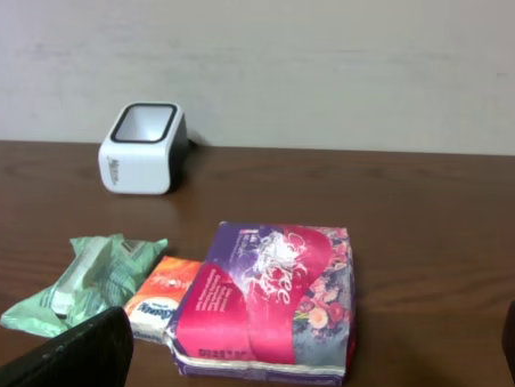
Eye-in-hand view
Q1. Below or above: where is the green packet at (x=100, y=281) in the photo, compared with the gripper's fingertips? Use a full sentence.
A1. The green packet at (x=100, y=281) appears above the gripper's fingertips in the photo.

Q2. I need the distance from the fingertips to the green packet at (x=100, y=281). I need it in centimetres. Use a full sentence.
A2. From the end effector fingertips to the green packet at (x=100, y=281) it is 25.3 centimetres.

